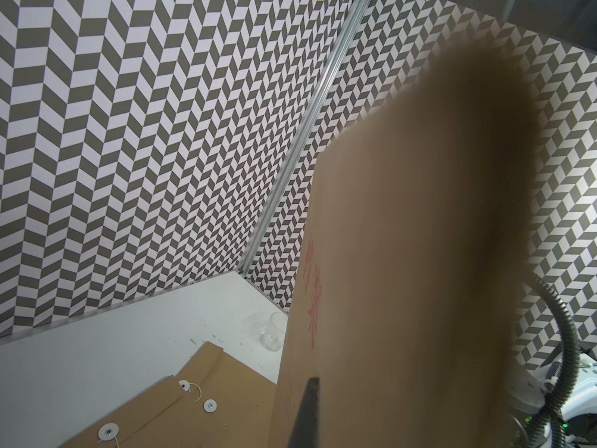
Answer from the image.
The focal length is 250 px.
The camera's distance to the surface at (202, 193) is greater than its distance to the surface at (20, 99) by 30.1 cm.
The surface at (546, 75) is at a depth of 58.7 cm.
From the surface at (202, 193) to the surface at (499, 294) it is 64.7 cm.
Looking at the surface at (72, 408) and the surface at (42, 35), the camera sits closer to the surface at (42, 35).
